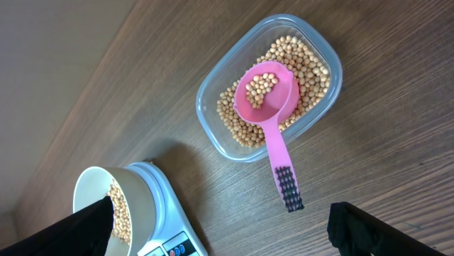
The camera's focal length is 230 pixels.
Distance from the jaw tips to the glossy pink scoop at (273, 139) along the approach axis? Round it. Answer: Approx. 0.14 metres
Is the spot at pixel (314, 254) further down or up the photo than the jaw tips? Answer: Down
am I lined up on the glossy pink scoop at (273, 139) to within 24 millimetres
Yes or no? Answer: No
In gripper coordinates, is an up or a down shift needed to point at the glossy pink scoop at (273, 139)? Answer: Down
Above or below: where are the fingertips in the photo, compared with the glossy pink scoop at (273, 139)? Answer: Below
